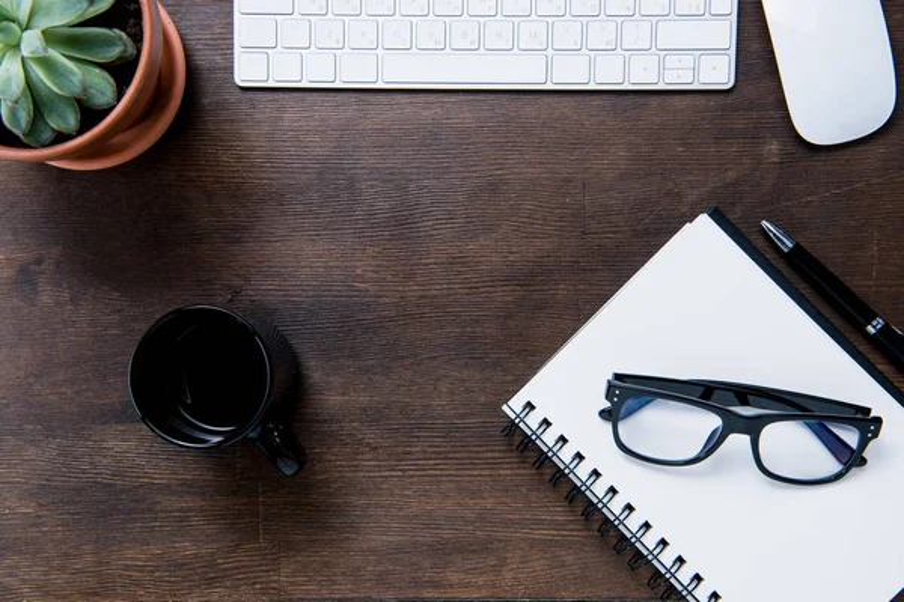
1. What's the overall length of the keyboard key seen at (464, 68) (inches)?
3.5 in
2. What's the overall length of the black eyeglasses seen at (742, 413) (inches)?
5.7 in
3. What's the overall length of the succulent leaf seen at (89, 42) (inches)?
1.7 in
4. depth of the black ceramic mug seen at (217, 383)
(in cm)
65.9 cm
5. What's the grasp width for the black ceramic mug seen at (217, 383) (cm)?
7.7 cm
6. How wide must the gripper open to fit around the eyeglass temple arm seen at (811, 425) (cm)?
1.1 cm
